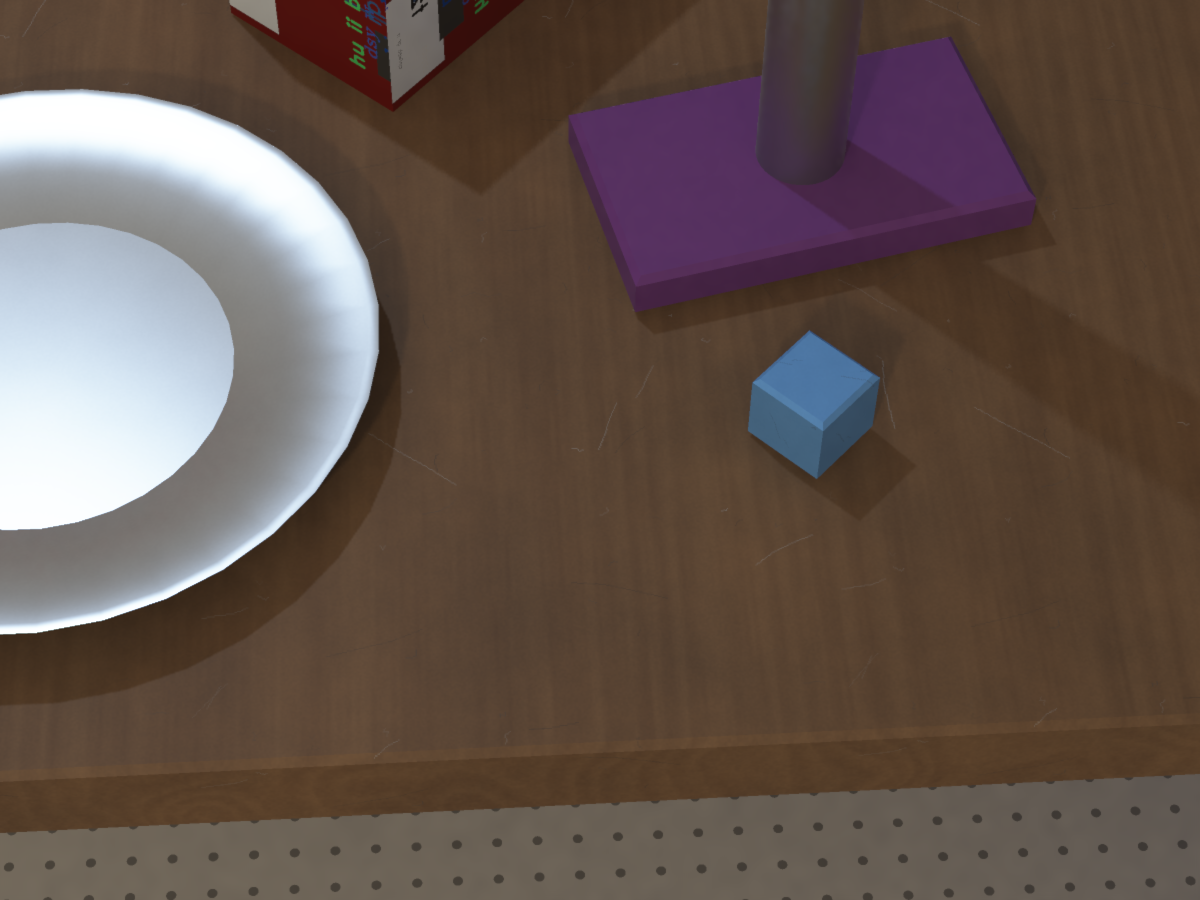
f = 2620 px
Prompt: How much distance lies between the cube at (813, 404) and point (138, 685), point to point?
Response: 18.8 centimeters

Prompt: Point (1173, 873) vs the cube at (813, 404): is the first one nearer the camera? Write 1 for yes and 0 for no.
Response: 0

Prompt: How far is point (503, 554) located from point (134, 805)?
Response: 11.4 centimeters

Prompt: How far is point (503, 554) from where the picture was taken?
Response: 68.6 centimeters

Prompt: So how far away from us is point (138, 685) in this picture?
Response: 66.1 centimeters

